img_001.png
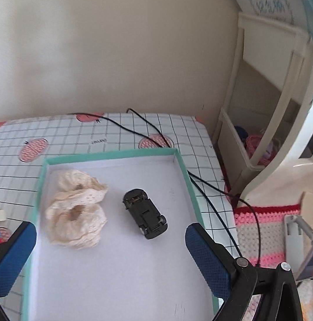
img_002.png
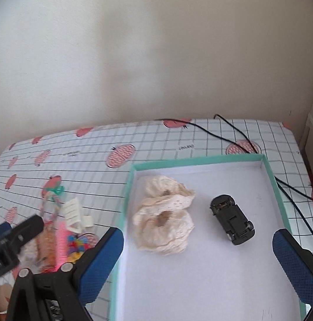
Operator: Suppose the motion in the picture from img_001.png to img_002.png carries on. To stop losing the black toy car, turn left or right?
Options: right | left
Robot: right
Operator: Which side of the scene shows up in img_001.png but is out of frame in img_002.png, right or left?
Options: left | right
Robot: right
